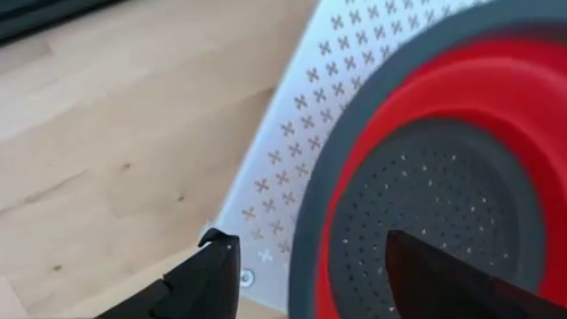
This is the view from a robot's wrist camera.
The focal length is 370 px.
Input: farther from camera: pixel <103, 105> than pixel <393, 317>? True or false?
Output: true
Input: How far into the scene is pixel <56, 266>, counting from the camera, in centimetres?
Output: around 28.6 centimetres
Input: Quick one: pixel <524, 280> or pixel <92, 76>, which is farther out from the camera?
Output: pixel <92, 76>
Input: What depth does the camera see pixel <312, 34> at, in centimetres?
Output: around 19.7 centimetres
